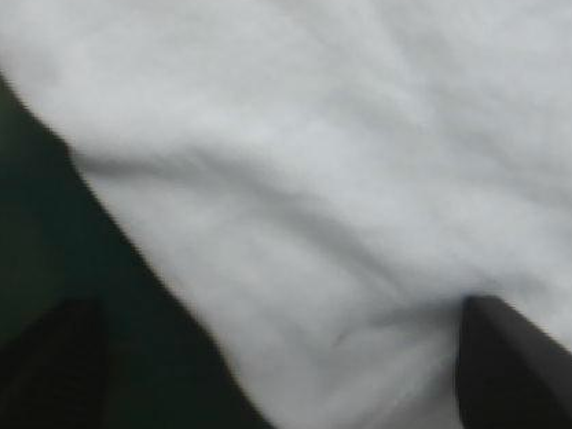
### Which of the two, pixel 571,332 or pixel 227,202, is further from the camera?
That's pixel 571,332.

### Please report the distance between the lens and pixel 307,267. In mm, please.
About 112 mm from the camera.

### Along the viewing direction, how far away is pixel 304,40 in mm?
The depth is 96 mm.

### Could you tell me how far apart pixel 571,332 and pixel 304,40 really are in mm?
Just about 72 mm.

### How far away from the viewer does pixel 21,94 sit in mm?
Roughly 92 mm.

